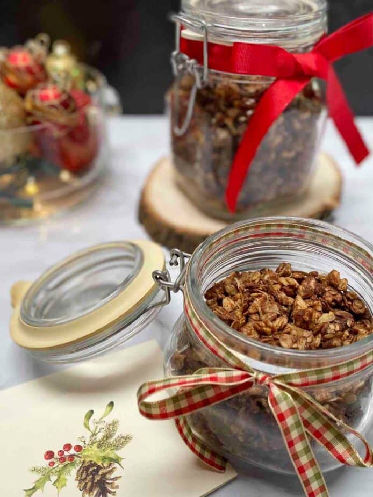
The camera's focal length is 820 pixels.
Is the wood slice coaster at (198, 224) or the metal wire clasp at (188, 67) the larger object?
wood slice coaster
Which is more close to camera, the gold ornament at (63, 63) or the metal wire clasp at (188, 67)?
metal wire clasp
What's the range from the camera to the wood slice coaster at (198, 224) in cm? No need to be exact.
57
